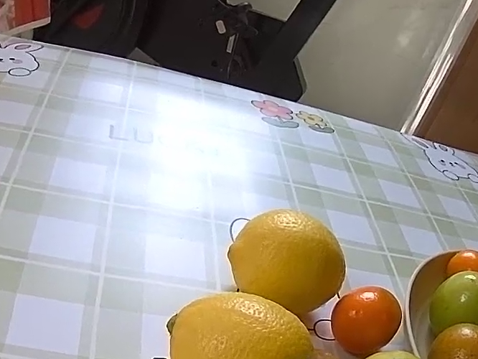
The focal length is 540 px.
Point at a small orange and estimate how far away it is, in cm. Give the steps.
Location: (367, 316)
Endpoints: (333, 336), (399, 303)
Apparent span = √((399 - 333)² + (336 - 303)²) = 74 px
Actual span ≈ 4.1 cm
Depth = focal length · actual span / apparent span = 540 · 4.1 / 74 = 29.9 cm
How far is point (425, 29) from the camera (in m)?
1.272
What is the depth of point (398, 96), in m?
1.401
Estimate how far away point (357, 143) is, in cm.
50.4
